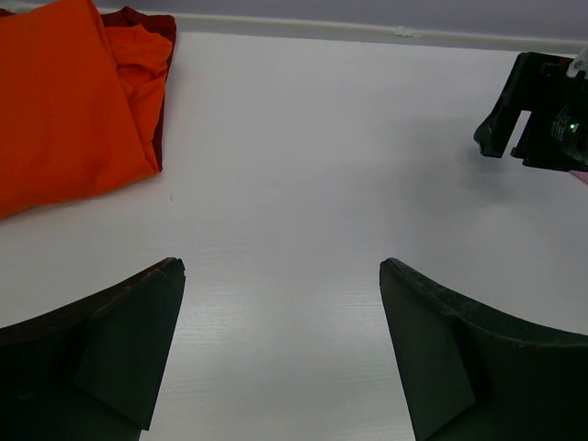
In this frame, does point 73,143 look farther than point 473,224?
No

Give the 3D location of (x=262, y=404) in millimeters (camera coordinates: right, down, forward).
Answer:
(-34, 175, 350)

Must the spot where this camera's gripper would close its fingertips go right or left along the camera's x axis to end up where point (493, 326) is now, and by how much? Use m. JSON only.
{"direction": "right", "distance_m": 0.048}

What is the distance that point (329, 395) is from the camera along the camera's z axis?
1.180 ft

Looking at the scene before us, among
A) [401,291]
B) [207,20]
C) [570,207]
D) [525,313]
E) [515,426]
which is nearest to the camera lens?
[515,426]

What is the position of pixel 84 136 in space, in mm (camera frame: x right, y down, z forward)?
(-217, -92, 365)

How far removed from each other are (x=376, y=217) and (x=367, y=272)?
0.07m

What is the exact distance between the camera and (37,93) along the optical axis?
14.14 inches

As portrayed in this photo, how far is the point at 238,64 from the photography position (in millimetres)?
473

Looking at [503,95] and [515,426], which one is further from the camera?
[503,95]

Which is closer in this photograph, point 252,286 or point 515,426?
point 515,426

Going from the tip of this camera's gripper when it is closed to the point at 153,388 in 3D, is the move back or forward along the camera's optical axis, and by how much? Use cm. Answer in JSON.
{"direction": "back", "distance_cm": 3.0}

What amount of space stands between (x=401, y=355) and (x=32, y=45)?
45.5 cm

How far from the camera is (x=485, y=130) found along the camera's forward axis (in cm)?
39.8

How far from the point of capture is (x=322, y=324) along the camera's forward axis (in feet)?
1.25

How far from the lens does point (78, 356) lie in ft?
0.26

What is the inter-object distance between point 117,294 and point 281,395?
296 millimetres

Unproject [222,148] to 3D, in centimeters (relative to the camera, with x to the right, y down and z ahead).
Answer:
(-8.9, -9.3, 43.3)

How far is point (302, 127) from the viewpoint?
454mm

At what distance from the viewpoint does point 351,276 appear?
0.40 metres

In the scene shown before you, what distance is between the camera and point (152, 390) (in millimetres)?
118

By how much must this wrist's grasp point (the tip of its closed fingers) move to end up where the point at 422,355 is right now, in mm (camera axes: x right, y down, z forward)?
(42, 21, -47)

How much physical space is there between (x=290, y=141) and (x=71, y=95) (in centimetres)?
23.9

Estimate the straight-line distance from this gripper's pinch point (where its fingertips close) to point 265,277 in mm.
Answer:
245

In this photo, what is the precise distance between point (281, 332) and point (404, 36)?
0.46 m

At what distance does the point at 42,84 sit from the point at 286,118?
26.2 centimetres

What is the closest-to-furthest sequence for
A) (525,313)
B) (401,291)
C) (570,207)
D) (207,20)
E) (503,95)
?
(401,291) → (503,95) → (525,313) → (570,207) → (207,20)
